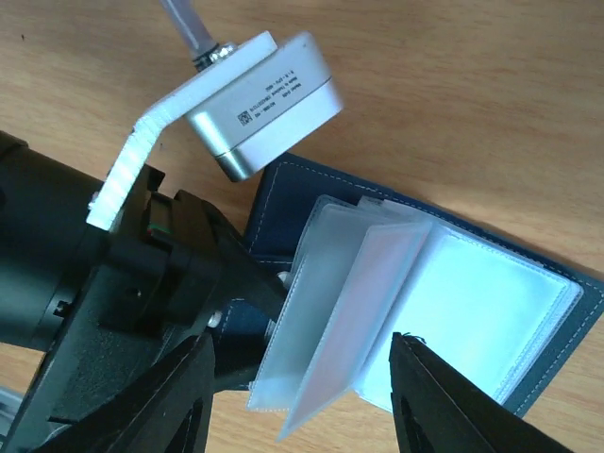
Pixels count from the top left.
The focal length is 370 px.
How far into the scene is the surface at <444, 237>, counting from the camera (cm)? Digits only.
15.7
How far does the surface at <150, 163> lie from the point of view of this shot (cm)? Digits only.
20.0
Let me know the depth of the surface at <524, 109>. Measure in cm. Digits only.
14.9
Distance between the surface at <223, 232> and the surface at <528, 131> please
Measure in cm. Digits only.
12.8
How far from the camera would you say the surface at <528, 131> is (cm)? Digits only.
15.0
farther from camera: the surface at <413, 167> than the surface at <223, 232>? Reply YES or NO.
YES.
